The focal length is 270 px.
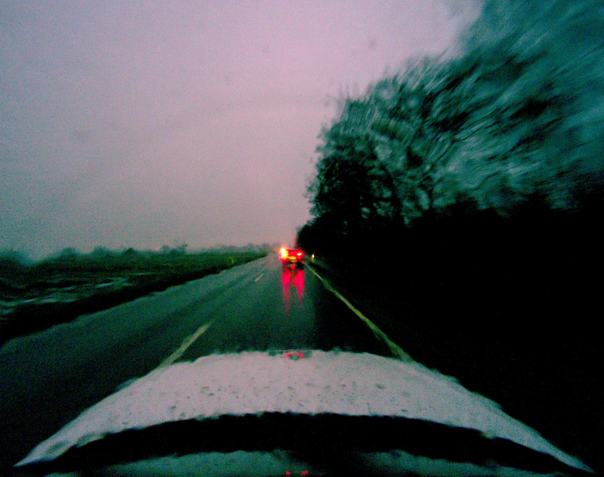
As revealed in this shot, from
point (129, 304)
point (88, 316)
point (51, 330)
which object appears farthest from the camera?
point (129, 304)

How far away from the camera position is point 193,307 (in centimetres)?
712

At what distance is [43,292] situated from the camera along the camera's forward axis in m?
18.6

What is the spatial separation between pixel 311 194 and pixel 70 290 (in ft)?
66.5

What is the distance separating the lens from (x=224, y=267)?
25498 mm

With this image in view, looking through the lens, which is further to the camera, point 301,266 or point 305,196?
point 305,196

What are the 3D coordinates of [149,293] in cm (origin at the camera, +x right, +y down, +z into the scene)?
(-673, 237, 1138)

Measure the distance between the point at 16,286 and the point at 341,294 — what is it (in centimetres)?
3026

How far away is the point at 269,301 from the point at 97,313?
478 centimetres

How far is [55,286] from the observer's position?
21881 mm

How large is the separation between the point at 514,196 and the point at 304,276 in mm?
13878

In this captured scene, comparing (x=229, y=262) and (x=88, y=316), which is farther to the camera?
(x=229, y=262)

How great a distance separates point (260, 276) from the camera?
1506 centimetres

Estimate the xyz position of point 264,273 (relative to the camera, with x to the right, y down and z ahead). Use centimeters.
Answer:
(-237, 220, 1670)

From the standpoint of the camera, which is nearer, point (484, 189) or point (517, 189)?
point (517, 189)

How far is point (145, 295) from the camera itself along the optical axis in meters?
10.6

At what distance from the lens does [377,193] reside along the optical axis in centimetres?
1986

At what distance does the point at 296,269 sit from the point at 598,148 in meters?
17.0

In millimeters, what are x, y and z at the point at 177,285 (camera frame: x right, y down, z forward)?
(-6540, 2408, 13593)

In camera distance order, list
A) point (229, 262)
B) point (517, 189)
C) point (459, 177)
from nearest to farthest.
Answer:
point (517, 189) → point (459, 177) → point (229, 262)

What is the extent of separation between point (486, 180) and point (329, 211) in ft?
71.9

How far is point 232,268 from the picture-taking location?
27.9 metres

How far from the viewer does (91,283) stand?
23.0 metres
